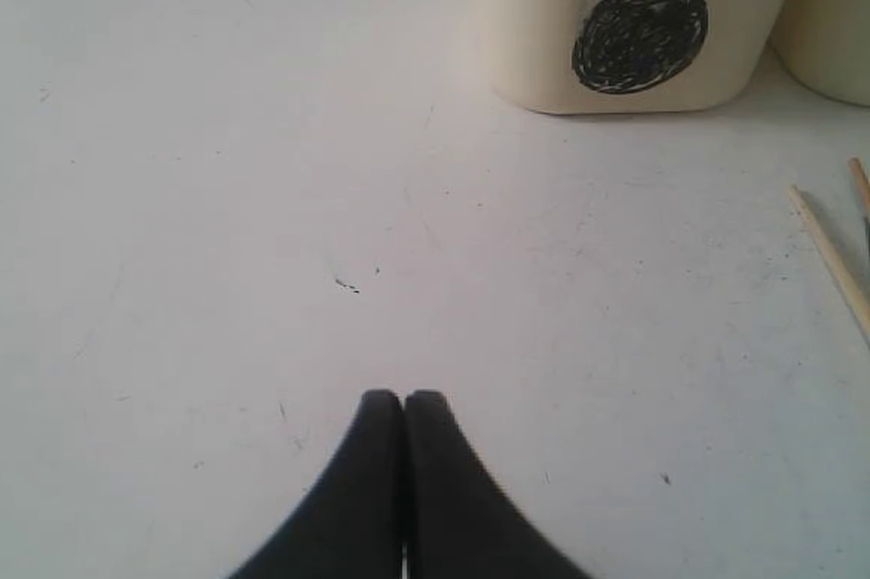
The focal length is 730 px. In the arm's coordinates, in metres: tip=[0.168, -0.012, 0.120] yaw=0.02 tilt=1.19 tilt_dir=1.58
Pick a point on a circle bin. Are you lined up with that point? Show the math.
Circle bin: pixel (640, 23)
Spot straight below the gripper: below the image
Gap right in the image: about 0.126 m
Gap up in the image: about 0.286 m
Image right, in the arm's axes = (cos(yaw), sin(yaw)) = (cos(0.02), sin(0.02)) = (1.000, 0.020)
Image up, in the arm's axes = (-sin(yaw), cos(yaw)) = (-0.020, 1.000)
Move = gap right * image right + gap up * image up = 0.126 * (1.000, 0.020) + 0.286 * (-0.020, 1.000) = (0.120, 0.289) m
Target = tip + move = (0.168, -0.012) + (0.120, 0.289) = (0.288, 0.277) m
Length of the move = sqrt(0.120^2 + 0.289^2) = 0.313 m
Lined up (within 0.02 m)? 0.313 >= 0.02, so no
